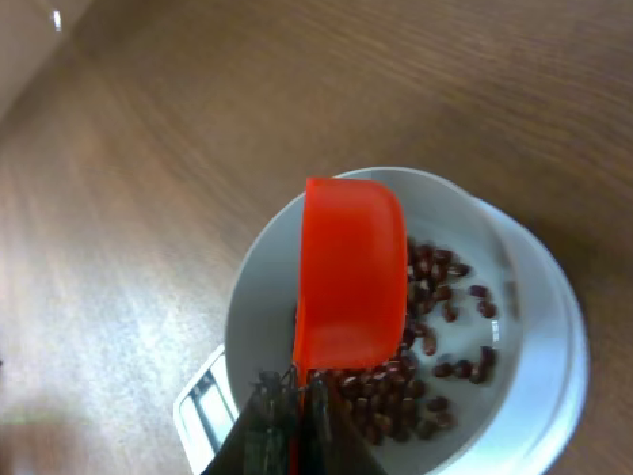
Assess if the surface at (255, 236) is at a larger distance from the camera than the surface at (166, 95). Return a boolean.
False
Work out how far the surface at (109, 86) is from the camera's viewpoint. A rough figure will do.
573 millimeters.
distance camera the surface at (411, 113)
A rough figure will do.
294 millimeters.
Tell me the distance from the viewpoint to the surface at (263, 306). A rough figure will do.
203 millimeters.
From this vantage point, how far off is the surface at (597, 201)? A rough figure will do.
215 millimeters.
